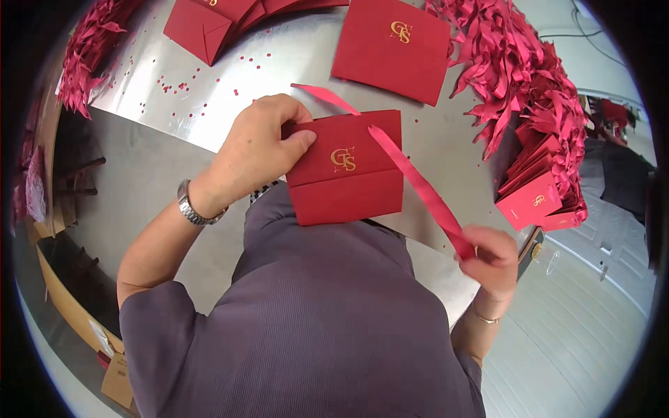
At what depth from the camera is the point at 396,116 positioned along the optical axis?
0.213m

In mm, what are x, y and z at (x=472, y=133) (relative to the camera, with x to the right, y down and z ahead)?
(219, -142, 277)

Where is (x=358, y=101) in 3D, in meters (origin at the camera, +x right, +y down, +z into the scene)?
(0.027, -0.153, 0.246)

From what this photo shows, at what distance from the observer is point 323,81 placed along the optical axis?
23.1 cm

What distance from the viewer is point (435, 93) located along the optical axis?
0.222 metres

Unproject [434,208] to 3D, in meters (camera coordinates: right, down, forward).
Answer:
(0.101, -0.012, 0.207)

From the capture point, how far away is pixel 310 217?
0.273 m

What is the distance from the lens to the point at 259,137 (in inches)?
6.29

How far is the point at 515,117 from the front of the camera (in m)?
0.285

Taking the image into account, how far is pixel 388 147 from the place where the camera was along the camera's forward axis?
207 millimetres

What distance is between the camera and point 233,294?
183mm

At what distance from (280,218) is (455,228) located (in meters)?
0.229

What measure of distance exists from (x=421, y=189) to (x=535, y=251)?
20.58 inches

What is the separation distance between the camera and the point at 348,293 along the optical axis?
195 mm
